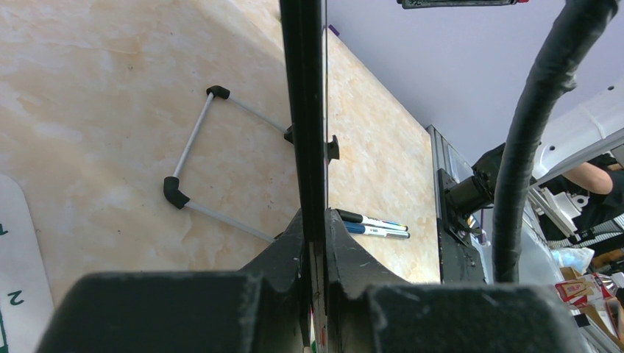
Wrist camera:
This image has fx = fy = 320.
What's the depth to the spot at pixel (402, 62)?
Roughly 80.2 cm
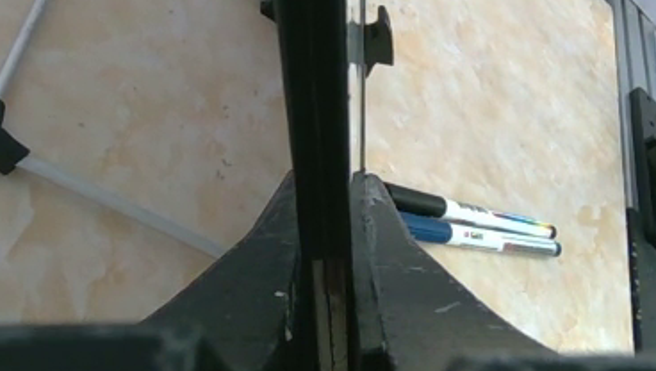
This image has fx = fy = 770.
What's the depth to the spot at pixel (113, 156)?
Roughly 26.5 cm
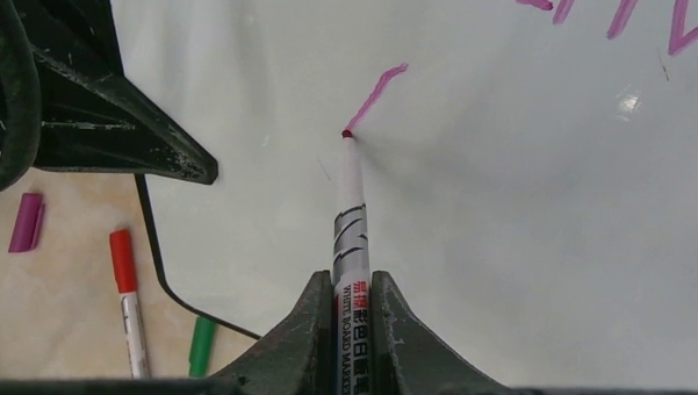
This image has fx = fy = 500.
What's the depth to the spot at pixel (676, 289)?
Roughly 17.0 cm
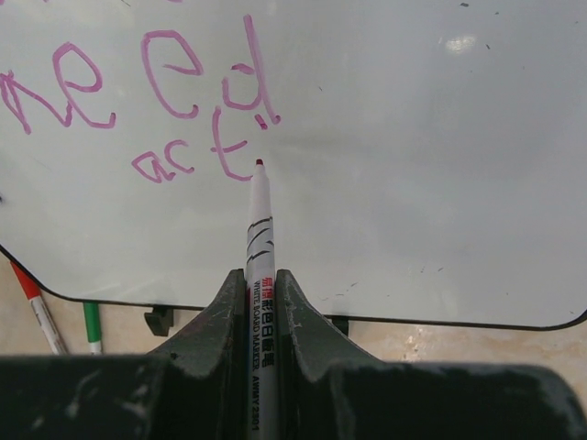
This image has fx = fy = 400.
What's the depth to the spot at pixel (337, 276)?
Roughly 26.6 cm
